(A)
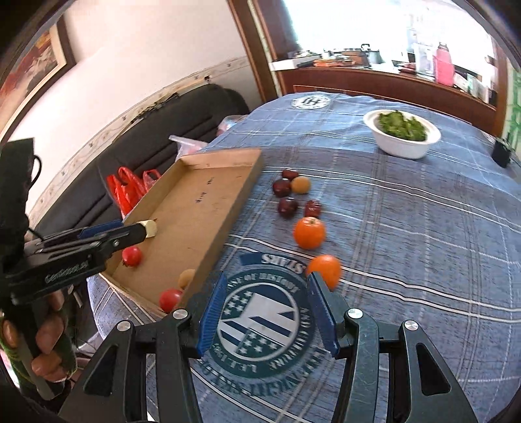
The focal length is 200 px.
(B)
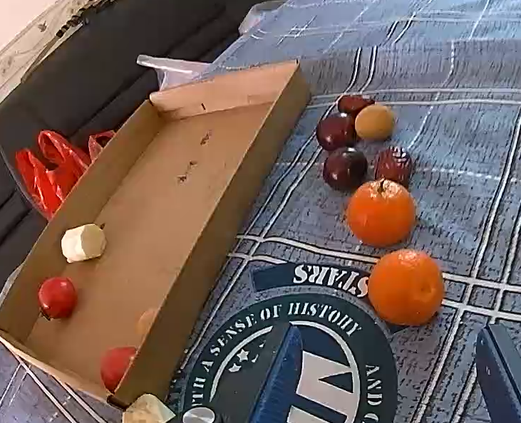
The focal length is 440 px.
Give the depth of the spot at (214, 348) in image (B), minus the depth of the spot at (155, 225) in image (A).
-6.0 centimeters.
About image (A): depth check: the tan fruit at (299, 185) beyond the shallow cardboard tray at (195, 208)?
No.
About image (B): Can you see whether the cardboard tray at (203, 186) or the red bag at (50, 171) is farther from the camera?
The red bag.
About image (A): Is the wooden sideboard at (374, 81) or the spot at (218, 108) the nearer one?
The wooden sideboard at (374, 81).
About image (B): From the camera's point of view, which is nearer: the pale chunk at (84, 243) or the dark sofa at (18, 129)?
The pale chunk.
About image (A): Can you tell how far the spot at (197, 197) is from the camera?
Approximately 34.0 centimeters.
